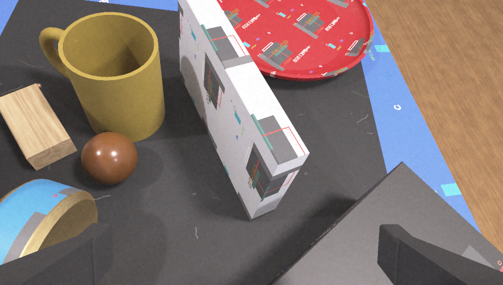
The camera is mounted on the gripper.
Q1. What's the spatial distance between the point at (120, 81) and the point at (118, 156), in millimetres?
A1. 57 millimetres

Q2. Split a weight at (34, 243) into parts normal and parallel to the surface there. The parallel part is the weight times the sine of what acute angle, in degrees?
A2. 45 degrees

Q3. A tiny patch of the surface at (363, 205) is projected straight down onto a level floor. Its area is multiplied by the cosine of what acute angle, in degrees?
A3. 1 degree

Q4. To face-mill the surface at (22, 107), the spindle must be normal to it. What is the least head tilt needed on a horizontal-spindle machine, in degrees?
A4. 90 degrees

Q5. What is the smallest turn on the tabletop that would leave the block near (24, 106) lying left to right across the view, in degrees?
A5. 51 degrees

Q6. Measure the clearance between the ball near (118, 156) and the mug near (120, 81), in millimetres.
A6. 5 millimetres

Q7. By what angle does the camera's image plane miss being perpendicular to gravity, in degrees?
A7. 32 degrees

